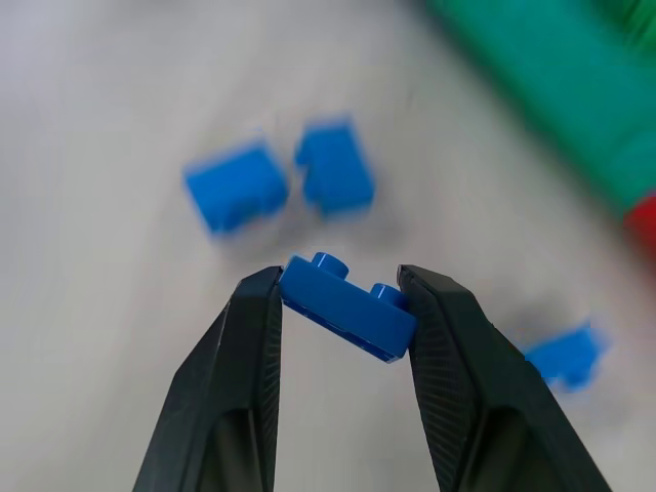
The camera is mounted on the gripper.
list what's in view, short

blue toy bricks, black gripper fingers, green object, red object, pale surface

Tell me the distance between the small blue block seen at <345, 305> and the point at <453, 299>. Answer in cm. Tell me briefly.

Looks like 2.3 cm.

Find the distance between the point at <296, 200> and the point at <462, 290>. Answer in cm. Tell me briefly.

Straight line: 10.5 cm.

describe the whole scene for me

A dark two-finger gripper is over a pale surface with a small blue two-stud toy brick between its fingers. More small blue pieces lie blurred on the surface. Part of a green object and a bit of something red show at the right side.

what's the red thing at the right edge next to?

It's next to the green object.

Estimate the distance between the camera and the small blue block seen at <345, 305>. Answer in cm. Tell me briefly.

Roughly 8.8 cm.

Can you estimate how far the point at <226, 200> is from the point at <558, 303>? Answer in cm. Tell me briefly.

approx 12.8 cm

